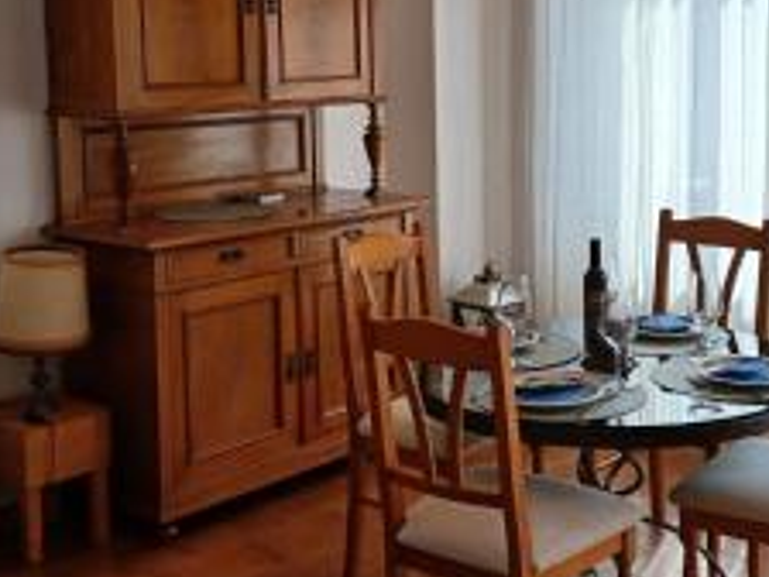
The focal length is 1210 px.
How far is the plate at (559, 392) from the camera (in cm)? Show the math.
Edge pixels: (514, 392), (602, 388)
Actual span ≈ 18.2 cm
Span in the image = √((602 − 514)² + (392 − 388)²) = 88 px
Distance = focal length × actual span / span in the image = 1210 × 18.2 / 88 = 250.2 cm
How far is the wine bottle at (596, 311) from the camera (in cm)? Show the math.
Edge pixels: (595, 236), (600, 370)
Actual span ≈ 30.9 cm
Span in the image = √((600 − 595)² + (370 − 236)²) = 134 px
Distance = focal length × actual span / span in the image = 1210 × 30.9 / 134 = 279.0 cm
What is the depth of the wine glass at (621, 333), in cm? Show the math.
Edge pixels: (614, 292), (621, 378)
Actual span ≈ 19.4 cm
Span in the image = √((621 − 614)² + (378 − 292)²) = 86 px
Distance = focal length × actual span / span in the image = 1210 × 19.4 / 86 = 273.0 cm
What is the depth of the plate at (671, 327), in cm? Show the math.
Edge pixels: (635, 327), (701, 327)
Actual span ≈ 16.4 cm
Span in the image = 701 − 635 = 66 px
Distance = focal length × actual span / span in the image = 1210 × 16.4 / 66 = 300.7 cm
